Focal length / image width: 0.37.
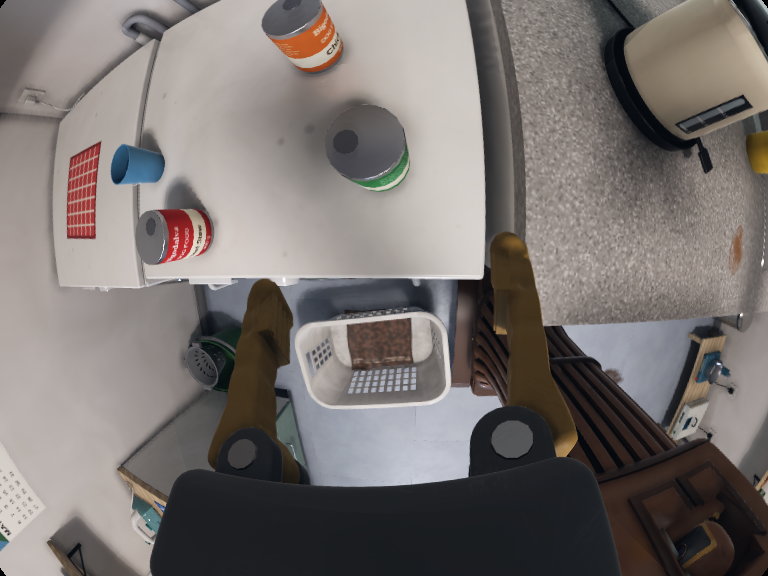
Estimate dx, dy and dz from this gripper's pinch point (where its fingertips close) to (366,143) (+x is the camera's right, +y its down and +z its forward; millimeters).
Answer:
(-15, -122, 93)

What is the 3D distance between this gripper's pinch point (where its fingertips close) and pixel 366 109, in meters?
0.178

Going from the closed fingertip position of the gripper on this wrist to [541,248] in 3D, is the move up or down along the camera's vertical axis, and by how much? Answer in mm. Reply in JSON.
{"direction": "up", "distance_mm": 38}

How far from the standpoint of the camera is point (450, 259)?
0.346m

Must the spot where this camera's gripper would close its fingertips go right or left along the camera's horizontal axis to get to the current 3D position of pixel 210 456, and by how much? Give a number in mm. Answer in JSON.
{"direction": "left", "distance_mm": 49}

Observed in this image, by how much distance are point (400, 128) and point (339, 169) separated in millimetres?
65

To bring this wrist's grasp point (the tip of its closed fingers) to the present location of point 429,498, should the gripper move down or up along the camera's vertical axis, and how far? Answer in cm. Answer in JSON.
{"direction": "down", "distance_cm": 3.6}

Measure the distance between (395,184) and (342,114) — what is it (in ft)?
0.354

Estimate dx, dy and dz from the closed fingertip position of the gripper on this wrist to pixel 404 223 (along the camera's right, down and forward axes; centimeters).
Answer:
(2.5, -7.5, 20.8)

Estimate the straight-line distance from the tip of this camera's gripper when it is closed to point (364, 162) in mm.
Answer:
145

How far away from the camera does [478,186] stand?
32.1 cm

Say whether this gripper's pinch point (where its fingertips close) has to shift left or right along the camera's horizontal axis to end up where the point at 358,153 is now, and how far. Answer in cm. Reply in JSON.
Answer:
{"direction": "left", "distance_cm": 2.2}

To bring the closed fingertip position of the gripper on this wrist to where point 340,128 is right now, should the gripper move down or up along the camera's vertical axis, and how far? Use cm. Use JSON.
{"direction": "up", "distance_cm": 13.9}

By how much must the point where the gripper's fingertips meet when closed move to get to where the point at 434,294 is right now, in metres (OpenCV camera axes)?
(0.218, 0.032, 1.087)

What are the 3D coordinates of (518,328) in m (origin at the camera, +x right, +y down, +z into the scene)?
(0.040, 0.012, 0.079)

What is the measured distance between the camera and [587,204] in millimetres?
252

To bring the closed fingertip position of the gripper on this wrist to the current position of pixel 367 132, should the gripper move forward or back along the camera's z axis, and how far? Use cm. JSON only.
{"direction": "forward", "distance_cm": 9.1}

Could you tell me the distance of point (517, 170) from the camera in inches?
10.99

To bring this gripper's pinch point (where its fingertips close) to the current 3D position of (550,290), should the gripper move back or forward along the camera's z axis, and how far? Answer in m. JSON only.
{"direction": "forward", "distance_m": 0.143}

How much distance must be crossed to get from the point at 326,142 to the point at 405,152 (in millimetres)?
73
